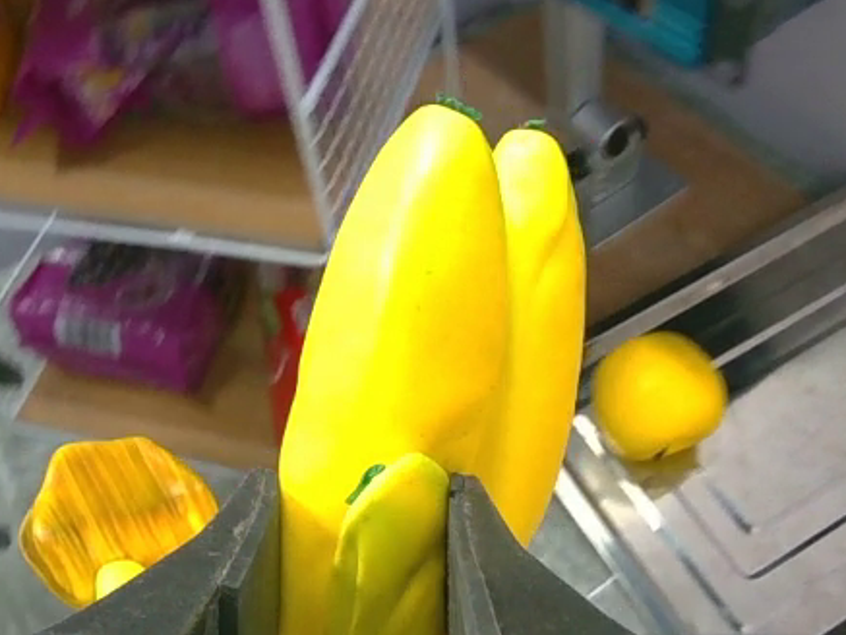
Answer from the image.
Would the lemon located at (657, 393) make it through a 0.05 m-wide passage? Nope.
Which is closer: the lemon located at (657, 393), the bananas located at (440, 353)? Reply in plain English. Of the lemon located at (657, 393) and the bananas located at (440, 353), the one in front from the camera's view is the bananas.
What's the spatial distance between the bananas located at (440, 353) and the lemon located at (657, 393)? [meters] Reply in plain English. The distance separating the bananas located at (440, 353) and the lemon located at (657, 393) is roughly 0.388 m.
